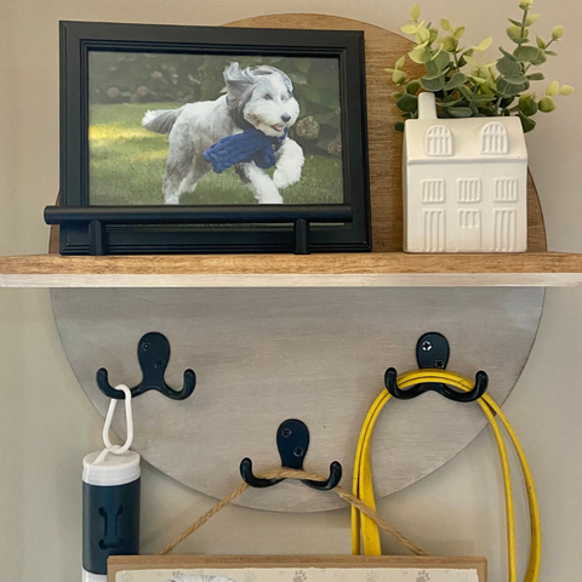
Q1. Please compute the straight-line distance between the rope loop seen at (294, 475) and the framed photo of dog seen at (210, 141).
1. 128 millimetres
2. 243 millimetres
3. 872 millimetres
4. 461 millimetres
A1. 2. 243 millimetres

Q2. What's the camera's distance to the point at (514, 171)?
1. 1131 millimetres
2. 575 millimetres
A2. 2. 575 millimetres

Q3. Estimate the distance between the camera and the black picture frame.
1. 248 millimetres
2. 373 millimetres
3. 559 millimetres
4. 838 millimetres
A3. 3. 559 millimetres

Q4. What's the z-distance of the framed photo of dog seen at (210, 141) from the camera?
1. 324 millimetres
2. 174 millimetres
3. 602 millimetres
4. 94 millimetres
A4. 3. 602 millimetres

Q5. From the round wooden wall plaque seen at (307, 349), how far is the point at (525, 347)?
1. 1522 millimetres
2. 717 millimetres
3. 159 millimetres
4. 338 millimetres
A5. 3. 159 millimetres

